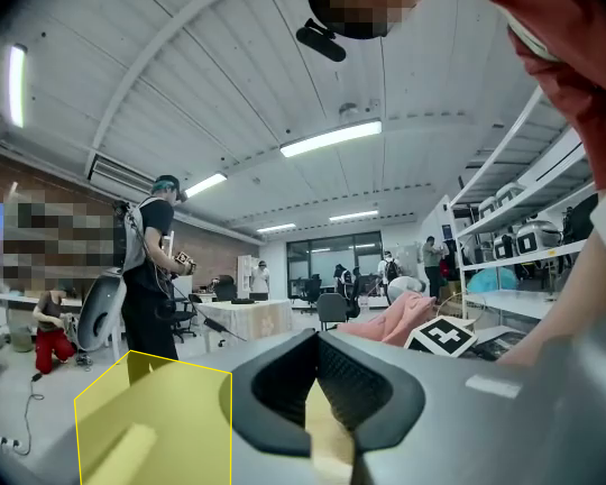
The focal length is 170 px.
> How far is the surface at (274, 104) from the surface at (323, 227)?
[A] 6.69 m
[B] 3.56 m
B
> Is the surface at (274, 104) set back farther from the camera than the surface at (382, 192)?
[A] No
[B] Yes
A
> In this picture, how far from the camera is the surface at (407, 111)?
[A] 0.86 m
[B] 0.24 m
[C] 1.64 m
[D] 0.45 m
C
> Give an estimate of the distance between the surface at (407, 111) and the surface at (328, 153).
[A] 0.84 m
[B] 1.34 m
B
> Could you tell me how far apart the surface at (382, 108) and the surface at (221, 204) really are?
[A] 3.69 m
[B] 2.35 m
A
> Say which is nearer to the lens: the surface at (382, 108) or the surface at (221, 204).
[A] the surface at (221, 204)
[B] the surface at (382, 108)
B
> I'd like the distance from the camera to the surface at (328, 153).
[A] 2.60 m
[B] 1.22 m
A
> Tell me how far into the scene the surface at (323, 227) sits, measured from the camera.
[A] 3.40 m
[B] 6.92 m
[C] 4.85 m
C
